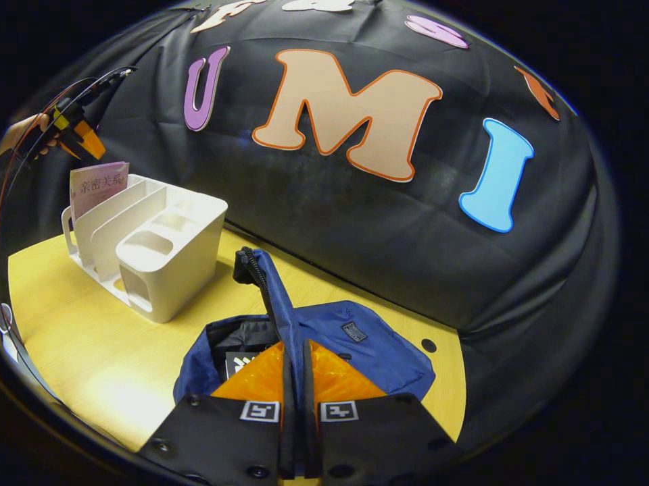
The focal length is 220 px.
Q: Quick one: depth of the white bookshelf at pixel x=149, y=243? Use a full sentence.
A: Looking through the camera, the white bookshelf at pixel x=149, y=243 is about 27.6 cm away.
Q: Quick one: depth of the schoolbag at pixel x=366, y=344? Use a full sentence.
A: Looking through the camera, the schoolbag at pixel x=366, y=344 is about 35.7 cm away.
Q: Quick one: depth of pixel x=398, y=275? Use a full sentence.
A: Looking through the camera, pixel x=398, y=275 is about 54.2 cm away.
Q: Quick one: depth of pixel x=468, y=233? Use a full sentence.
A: Looking through the camera, pixel x=468, y=233 is about 42.8 cm away.
